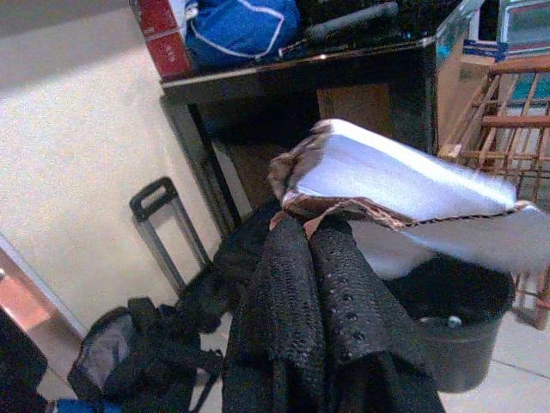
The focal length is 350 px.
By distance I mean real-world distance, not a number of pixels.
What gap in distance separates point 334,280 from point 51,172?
91.8 centimetres

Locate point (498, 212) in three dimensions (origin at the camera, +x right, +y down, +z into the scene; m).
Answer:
(0.057, 0.002, 0.090)

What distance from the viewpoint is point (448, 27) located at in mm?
643

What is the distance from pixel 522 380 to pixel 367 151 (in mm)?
869

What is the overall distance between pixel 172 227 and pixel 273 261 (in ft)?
3.445

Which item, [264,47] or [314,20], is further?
[314,20]

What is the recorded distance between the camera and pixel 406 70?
60.0 cm

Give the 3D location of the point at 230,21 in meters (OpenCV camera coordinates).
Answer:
(-0.107, -0.413, 0.784)

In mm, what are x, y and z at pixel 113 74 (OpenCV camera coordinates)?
(-431, -339, 902)

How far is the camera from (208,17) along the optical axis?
795mm

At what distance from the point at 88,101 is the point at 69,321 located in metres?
0.550

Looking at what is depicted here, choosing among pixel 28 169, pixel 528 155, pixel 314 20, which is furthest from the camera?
pixel 314 20

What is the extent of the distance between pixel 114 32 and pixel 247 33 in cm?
38.3

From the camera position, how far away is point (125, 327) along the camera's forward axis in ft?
2.775

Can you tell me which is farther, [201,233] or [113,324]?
[201,233]

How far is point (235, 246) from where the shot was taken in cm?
97.2

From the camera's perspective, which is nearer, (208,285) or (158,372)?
(158,372)

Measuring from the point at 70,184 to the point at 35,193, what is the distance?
76 mm

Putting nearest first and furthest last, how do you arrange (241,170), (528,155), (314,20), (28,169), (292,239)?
1. (292,239)
2. (528,155)
3. (28,169)
4. (314,20)
5. (241,170)

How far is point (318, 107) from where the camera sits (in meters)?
0.893

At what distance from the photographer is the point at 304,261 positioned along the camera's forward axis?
7.0 centimetres

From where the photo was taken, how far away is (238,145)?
3.624 ft

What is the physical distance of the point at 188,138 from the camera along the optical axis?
41.03 inches
